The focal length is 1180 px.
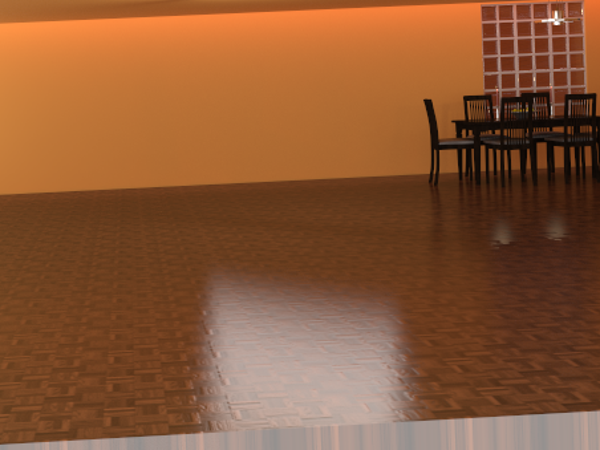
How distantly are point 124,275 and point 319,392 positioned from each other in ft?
8.95

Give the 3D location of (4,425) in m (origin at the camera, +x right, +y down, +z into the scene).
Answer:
(-0.96, 0.65, 3.81)

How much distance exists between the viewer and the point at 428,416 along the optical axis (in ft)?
12.6

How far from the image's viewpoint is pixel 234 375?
4.40 m

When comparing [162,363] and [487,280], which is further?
[487,280]

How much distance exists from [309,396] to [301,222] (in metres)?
4.70

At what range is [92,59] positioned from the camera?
11705mm

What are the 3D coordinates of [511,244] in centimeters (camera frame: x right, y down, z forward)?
(127, 11, 736)

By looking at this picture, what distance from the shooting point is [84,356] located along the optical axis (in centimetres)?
474

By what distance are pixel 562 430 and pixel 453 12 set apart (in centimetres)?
882

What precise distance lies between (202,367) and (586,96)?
7.08 m

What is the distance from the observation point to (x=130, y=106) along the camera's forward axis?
11.8 m

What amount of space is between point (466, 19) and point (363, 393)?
8662 millimetres

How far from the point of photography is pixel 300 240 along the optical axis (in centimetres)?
780

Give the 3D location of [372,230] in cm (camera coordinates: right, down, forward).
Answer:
(49, 3, 820)

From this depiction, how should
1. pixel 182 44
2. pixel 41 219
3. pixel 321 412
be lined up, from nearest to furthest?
pixel 321 412
pixel 41 219
pixel 182 44

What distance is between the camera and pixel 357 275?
6436 millimetres

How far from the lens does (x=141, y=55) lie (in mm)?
11776

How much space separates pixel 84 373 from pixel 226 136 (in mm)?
7685

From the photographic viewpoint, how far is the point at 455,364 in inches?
177

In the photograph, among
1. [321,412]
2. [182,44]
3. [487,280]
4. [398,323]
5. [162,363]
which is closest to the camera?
[321,412]

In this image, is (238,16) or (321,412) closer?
(321,412)

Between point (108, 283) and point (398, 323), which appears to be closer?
point (398, 323)
